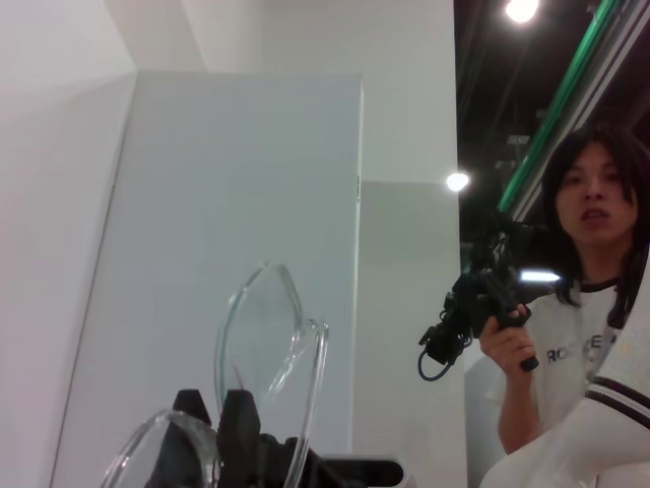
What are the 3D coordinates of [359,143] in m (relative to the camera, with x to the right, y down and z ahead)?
(0.065, -0.163, 0.980)

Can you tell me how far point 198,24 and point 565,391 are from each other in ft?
3.971

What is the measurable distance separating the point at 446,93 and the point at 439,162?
1.017ft

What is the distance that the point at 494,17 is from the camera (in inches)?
151.70

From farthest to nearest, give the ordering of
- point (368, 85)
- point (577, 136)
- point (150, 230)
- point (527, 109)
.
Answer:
point (527, 109)
point (368, 85)
point (577, 136)
point (150, 230)

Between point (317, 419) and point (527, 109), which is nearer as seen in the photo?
point (317, 419)

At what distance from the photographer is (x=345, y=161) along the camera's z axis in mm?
964

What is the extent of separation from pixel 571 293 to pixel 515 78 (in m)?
3.520

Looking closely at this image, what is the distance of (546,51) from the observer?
13.051 feet

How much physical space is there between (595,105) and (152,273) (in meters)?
2.838

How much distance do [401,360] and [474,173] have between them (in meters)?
3.865

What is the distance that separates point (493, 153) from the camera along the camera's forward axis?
5.152 m

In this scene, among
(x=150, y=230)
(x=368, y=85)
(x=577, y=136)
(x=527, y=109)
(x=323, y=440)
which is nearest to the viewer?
(x=323, y=440)

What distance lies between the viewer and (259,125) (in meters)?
0.998

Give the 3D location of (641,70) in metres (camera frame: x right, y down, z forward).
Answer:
(1.706, -0.932, 3.298)

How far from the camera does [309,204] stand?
3.060 ft

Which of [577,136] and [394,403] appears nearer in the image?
[577,136]

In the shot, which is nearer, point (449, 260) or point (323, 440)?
point (323, 440)

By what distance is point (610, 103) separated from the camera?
360.0 cm

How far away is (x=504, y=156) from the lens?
5.136m

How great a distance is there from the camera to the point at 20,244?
71.5cm

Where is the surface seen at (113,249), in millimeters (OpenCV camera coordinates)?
(-303, 4, 918)

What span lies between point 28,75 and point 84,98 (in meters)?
0.146
